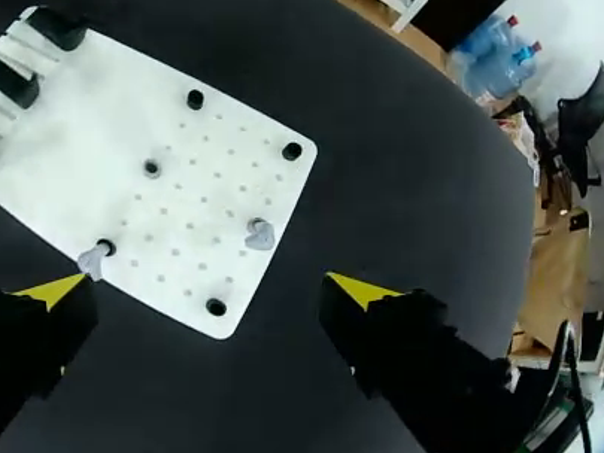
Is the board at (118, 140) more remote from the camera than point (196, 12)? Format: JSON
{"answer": false}
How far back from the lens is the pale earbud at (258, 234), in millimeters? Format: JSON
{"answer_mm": 181}
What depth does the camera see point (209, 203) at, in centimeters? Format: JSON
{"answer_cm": 20.5}
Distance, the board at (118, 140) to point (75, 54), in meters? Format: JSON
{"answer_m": 0.089}
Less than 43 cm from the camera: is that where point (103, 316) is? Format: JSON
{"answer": true}
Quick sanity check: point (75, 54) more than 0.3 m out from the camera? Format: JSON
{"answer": false}
